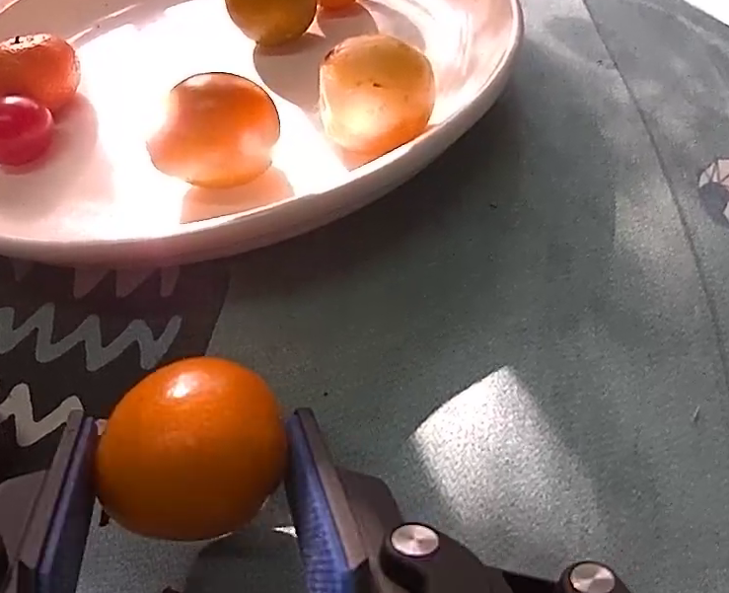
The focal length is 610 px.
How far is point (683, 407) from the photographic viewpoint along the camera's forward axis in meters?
0.134

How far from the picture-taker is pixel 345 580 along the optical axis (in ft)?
0.243

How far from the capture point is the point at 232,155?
167 mm

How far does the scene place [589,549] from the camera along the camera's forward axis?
118 mm

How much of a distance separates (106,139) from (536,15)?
0.198 meters

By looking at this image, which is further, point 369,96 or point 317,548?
point 369,96

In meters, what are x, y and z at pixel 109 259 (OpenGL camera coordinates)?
(-0.063, 0.009, -0.141)

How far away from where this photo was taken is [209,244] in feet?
0.464

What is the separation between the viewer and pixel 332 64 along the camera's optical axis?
0.169 metres

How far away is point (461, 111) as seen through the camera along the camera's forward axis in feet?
0.520

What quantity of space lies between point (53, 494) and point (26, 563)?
1.6 cm

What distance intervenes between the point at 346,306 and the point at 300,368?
0.022 m

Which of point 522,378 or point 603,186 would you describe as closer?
point 522,378

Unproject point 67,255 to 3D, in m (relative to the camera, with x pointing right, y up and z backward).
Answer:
(-0.074, 0.010, -0.139)

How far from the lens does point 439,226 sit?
0.178 metres

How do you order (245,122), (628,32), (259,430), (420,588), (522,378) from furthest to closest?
(628,32) > (245,122) > (522,378) > (259,430) > (420,588)

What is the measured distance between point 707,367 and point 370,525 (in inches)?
4.10

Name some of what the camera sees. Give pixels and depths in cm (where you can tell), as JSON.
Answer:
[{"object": "smooth orange fruit", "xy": [190, 448], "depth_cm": 9.9}, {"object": "cherry tomato", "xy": [15, 130], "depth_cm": 19.3}, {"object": "white oval plate", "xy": [479, 64]}, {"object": "small mandarin", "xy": [31, 71], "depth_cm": 20.6}]
